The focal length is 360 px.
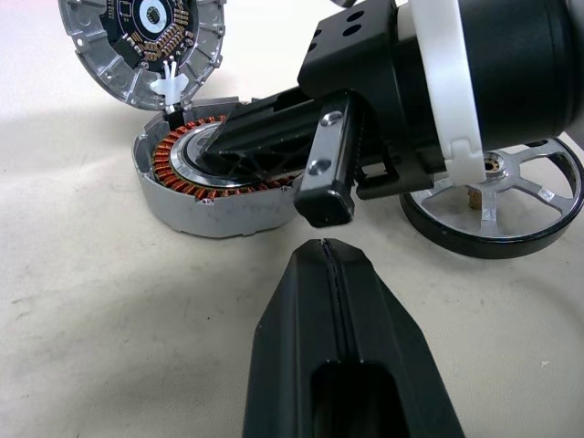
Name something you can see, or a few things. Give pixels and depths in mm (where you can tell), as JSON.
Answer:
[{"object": "spoked rotor", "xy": [511, 196]}, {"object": "dark circuit board", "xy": [151, 28], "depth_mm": 182}]

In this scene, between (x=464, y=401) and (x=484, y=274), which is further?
(x=484, y=274)

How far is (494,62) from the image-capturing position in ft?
0.288

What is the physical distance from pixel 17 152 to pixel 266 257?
0.168m

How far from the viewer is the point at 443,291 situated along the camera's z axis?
6.08 inches

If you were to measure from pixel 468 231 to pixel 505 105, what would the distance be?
0.323 ft

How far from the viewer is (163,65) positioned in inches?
7.61

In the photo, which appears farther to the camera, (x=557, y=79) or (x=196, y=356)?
(x=196, y=356)

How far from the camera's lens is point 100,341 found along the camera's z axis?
0.133m

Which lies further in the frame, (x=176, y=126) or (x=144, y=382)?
(x=176, y=126)

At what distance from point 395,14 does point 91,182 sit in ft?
0.561

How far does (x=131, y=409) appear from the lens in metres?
0.117

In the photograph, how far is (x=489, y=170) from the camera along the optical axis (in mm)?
178

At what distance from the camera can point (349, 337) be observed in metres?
0.060

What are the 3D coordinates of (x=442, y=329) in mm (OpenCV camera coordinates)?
(60, 44, 141)

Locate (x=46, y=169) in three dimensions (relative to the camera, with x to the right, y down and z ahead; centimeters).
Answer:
(-13.7, -2.8, 20.2)

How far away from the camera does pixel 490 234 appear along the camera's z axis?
160 millimetres

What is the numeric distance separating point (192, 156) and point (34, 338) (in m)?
0.102
